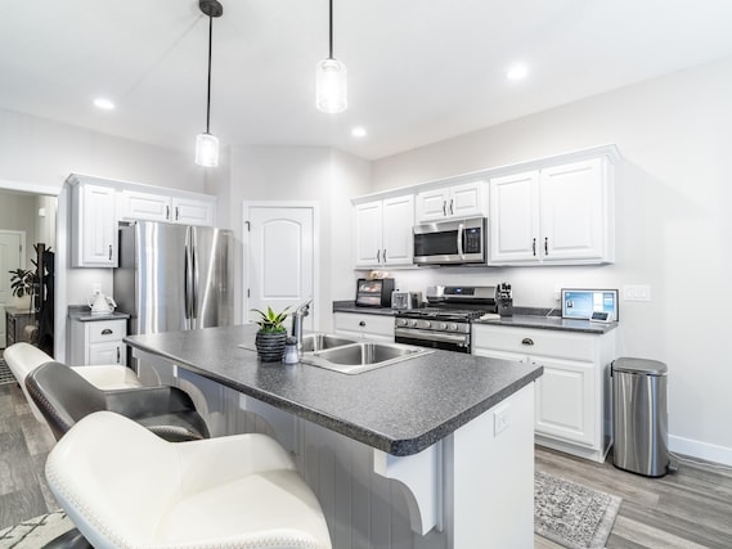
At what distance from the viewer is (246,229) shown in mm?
4395

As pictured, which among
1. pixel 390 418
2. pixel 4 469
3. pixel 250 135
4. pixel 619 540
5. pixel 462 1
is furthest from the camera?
pixel 250 135

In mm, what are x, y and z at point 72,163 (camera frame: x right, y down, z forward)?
(-3055, -1156, 3972)

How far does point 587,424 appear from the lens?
250 cm

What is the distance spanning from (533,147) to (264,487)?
354cm

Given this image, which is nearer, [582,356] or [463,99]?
[582,356]

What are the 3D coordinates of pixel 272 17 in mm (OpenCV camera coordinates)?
(-567, -1567, 2273)

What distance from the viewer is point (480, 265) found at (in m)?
3.51

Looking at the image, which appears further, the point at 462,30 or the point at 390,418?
the point at 462,30

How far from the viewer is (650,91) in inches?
111

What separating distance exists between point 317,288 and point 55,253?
2665mm

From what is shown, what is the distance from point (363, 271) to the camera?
15.6 feet

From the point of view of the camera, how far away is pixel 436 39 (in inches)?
95.5

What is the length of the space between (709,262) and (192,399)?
347cm

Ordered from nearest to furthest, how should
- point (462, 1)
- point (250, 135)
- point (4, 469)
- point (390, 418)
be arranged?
point (390, 418), point (462, 1), point (4, 469), point (250, 135)

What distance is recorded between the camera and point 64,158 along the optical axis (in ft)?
12.9

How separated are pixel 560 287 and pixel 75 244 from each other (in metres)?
4.74

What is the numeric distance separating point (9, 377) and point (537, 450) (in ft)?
19.3

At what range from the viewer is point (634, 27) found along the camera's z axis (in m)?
2.26

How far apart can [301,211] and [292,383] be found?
11.1ft

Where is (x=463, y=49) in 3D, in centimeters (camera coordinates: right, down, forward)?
(68, -155, 252)

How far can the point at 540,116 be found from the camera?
341 cm
